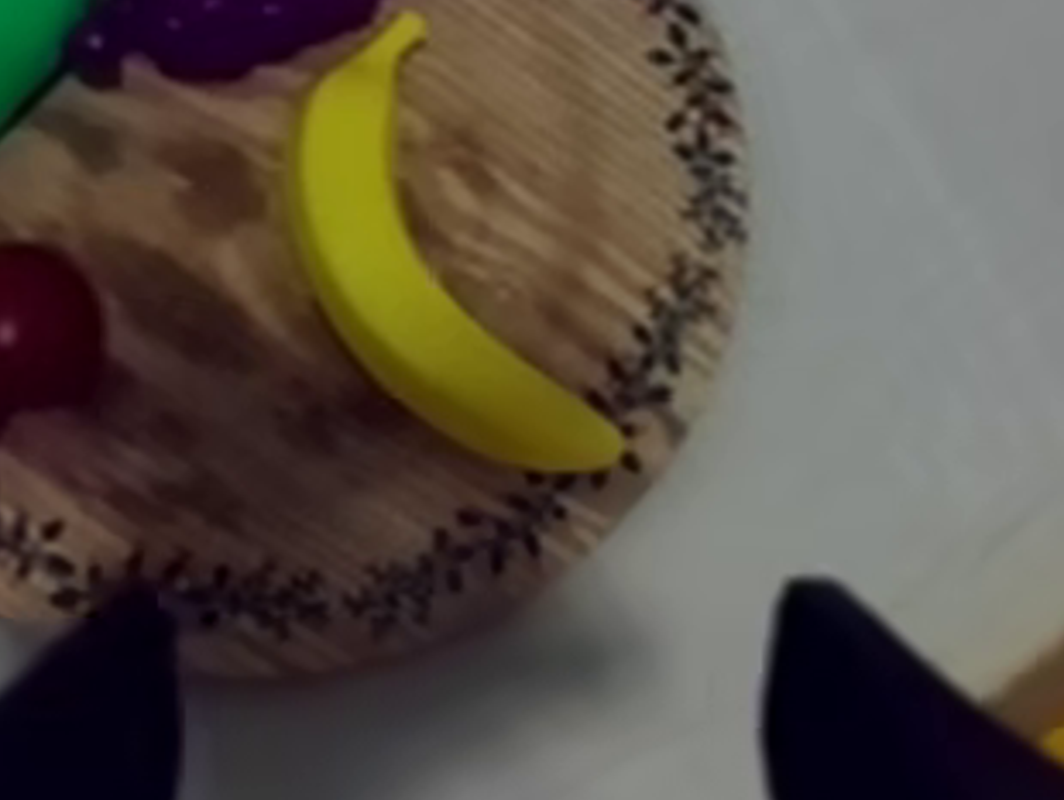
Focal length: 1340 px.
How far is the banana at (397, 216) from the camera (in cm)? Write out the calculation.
Real size: about 12.2 cm
Edges: (329, 73), (516, 464)
Apparent size = sqrt((516 - 329)^2 + (464 - 73)^2) = 433 px
Depth = focal length * real size / apparent size = 1340 * 12.2 / 433 = 37.8 cm
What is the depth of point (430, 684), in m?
0.377
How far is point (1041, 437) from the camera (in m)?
0.431
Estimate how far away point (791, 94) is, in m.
0.430
